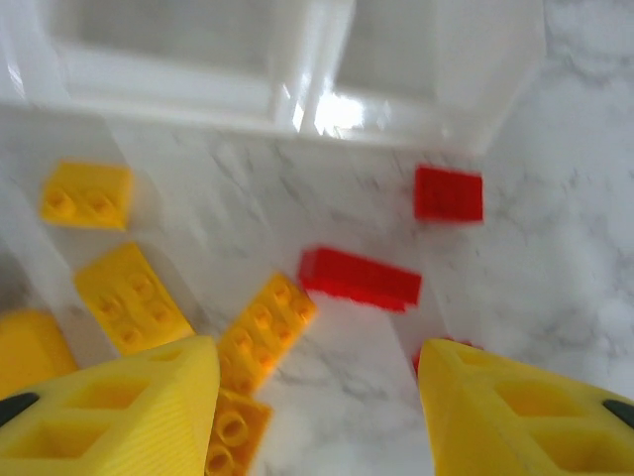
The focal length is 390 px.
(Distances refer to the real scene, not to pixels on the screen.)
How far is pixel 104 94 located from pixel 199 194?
6.6 centimetres

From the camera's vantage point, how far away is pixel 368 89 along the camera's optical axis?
0.827 feet

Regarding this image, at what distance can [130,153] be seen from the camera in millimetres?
204

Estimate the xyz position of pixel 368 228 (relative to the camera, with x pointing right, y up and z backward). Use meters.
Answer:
(0.033, 0.005, -0.244)

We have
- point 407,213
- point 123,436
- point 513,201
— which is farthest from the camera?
point 513,201

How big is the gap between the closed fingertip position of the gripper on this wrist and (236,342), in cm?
11.4

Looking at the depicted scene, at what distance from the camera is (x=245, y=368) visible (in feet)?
0.658

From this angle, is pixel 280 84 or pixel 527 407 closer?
pixel 527 407

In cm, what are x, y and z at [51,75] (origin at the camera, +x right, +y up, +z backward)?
(-11.0, 6.6, -15.9)

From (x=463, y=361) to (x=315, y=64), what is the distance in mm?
148

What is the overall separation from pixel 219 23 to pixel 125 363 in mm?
211

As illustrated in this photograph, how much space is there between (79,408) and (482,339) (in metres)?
0.255

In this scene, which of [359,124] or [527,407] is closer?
[527,407]

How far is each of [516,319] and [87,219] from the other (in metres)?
0.273

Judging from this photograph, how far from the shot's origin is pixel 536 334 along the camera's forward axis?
0.912 ft

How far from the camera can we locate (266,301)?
0.208 m

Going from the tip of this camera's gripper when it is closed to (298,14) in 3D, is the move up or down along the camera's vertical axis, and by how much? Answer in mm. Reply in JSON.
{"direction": "up", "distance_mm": 125}

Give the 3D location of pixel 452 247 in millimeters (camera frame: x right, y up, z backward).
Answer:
(93, -8, -263)

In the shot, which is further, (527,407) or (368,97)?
(368,97)

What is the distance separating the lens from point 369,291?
0.672ft

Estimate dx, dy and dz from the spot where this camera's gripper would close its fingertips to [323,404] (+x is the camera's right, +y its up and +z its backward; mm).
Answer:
(3, -67, -128)

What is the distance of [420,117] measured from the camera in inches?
8.44

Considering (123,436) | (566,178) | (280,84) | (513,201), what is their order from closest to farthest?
1. (123,436)
2. (280,84)
3. (513,201)
4. (566,178)

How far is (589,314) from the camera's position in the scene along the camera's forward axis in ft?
0.975

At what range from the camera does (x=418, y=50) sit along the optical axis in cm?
26.8

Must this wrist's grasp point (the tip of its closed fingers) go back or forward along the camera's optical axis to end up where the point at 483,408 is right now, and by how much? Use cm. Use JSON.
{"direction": "back", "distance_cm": 3.3}

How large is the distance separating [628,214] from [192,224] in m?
0.349
